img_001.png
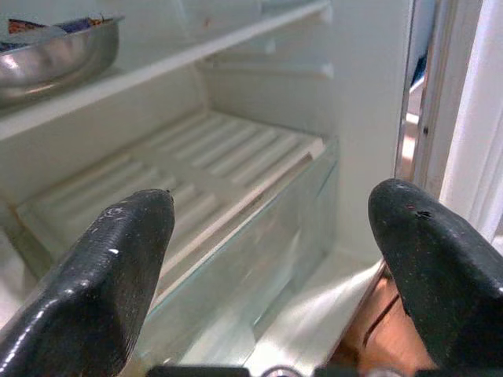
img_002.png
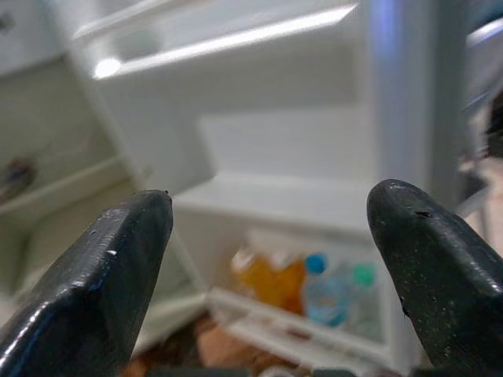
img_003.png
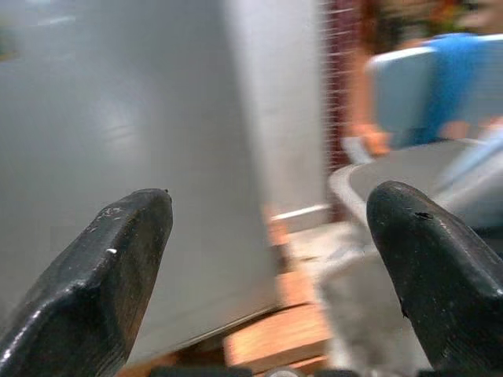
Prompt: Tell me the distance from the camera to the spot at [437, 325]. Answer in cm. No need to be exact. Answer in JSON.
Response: {"value_cm": 7}

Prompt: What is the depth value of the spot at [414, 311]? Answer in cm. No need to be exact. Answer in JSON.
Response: {"value_cm": 8}

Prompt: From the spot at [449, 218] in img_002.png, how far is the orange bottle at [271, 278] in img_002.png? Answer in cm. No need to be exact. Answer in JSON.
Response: {"value_cm": 51}

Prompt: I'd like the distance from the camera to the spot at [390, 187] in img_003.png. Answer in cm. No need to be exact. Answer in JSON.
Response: {"value_cm": 9}

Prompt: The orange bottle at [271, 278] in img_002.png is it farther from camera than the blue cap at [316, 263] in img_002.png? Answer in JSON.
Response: {"value": true}

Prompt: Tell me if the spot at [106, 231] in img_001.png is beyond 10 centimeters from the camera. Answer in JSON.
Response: {"value": false}

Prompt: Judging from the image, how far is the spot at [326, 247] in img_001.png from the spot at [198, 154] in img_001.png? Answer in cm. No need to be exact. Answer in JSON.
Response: {"value_cm": 28}

